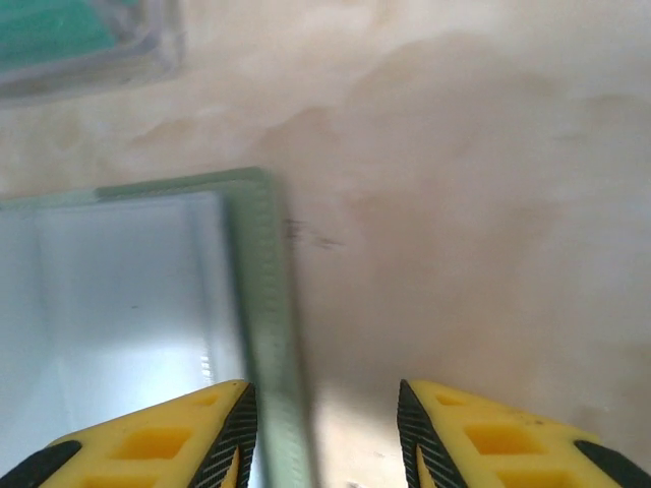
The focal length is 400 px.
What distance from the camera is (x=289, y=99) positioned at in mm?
95

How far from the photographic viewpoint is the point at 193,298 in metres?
0.09

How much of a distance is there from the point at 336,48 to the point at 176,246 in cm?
5.8

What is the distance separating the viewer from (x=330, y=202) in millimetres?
96

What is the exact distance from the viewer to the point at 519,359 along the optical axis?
0.288 feet

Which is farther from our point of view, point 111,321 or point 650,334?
point 111,321

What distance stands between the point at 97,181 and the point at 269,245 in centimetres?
6.0

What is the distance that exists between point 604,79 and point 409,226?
0.05 metres

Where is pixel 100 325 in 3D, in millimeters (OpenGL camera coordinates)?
(-57, -20, -101)

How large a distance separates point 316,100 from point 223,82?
26 millimetres

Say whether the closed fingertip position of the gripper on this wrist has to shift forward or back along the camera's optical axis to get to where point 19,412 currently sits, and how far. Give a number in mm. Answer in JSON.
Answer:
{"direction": "forward", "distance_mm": 20}

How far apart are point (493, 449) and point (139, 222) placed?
8.9cm

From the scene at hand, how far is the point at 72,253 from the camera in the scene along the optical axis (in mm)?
101

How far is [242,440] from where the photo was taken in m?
0.09

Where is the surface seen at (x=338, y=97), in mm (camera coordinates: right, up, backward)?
(3, 34, -91)

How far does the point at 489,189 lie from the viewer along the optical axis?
0.08 metres

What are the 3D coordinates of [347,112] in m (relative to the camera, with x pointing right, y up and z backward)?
(0.005, 0.031, -0.091)

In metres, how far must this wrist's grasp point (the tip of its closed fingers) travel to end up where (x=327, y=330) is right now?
0.02

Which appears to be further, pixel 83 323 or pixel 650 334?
pixel 83 323

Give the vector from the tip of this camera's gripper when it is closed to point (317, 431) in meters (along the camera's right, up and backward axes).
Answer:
(-0.003, -0.014, -0.014)

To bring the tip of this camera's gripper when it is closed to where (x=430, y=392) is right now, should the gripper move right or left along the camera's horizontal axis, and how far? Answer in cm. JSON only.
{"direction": "right", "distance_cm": 2.1}

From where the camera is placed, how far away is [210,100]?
0.333 ft

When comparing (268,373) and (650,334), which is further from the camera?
(268,373)

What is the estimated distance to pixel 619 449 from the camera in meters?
0.08
